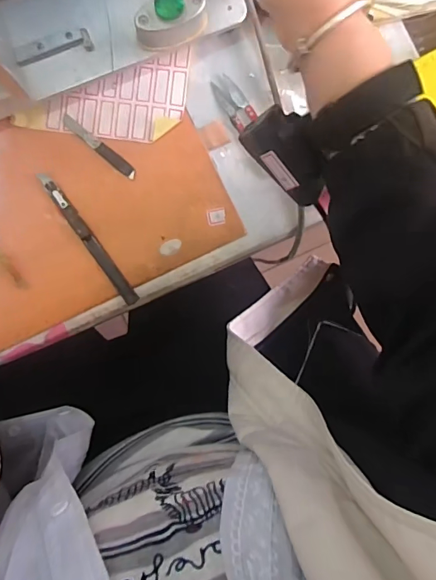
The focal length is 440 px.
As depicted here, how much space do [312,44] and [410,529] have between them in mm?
254

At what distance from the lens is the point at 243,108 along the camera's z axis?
0.392m

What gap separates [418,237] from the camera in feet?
0.823

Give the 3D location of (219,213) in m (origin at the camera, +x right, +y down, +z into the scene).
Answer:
(0.001, -0.068, 0.389)

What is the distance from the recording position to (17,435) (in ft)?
1.490

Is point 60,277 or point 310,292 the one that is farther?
point 310,292

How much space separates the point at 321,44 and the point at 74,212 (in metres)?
0.236

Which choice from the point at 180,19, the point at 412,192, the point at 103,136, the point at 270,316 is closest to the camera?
the point at 412,192

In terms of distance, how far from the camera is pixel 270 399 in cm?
37.2

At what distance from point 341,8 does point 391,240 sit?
13.7 centimetres

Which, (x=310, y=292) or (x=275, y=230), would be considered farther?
(x=310, y=292)

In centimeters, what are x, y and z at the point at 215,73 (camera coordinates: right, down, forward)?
(-0.2, -19.6, 39.6)

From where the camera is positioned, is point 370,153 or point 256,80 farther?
point 256,80

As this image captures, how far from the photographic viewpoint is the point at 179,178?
0.387m

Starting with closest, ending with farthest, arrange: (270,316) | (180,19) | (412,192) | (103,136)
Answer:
(412,192), (180,19), (103,136), (270,316)

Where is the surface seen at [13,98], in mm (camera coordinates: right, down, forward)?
(-167, -157, 359)

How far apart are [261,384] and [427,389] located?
16.2cm

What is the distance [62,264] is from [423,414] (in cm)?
29.8

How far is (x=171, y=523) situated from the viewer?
26.8cm

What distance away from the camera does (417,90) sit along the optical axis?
0.254m

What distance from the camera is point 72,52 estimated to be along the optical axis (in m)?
0.369

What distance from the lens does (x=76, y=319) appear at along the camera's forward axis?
1.258 ft

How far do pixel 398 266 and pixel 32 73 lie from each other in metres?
0.328
